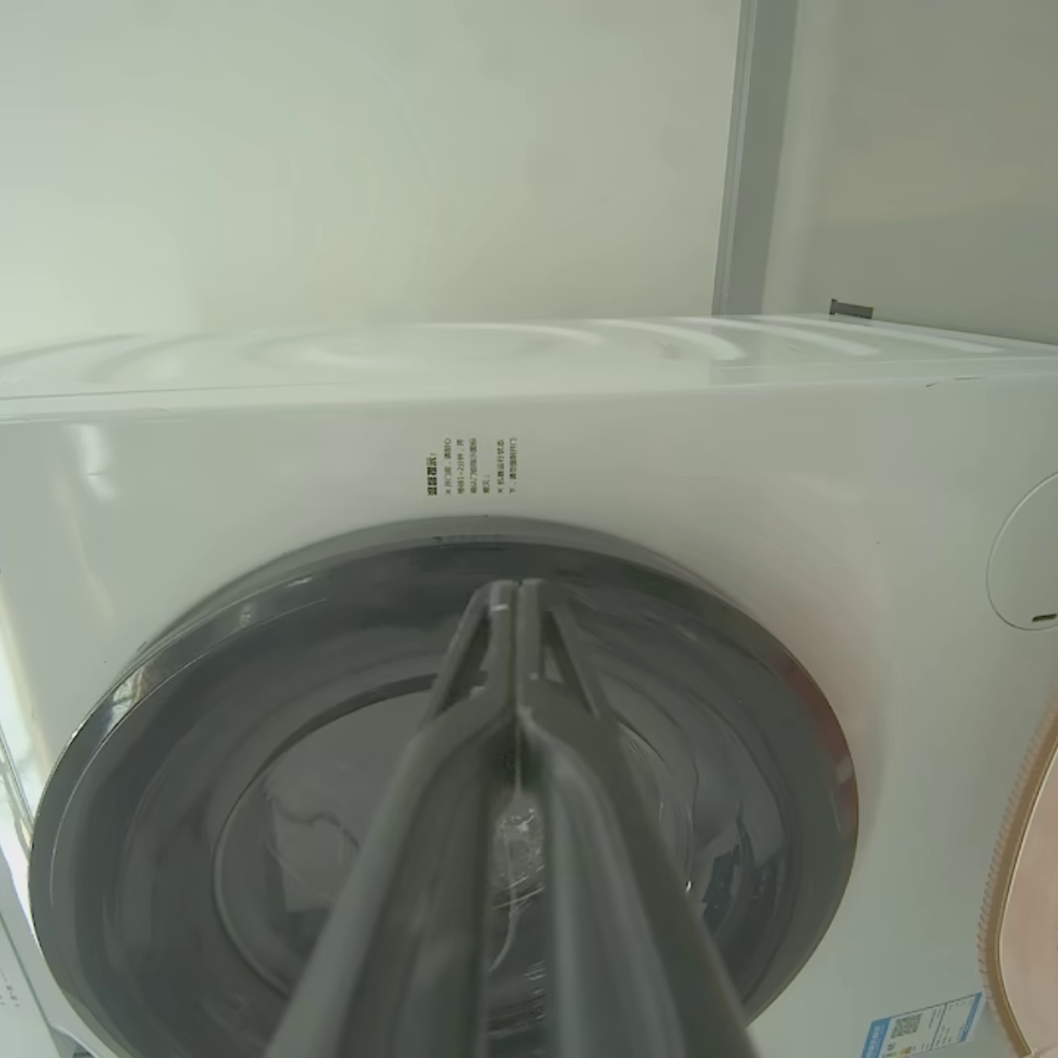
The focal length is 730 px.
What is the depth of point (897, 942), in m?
0.583
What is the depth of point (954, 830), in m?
0.537
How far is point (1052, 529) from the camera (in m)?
0.442
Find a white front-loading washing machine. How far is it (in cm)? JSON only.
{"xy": [857, 612], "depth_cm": 44.1}
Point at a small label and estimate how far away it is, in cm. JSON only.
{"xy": [470, 465], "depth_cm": 35.4}
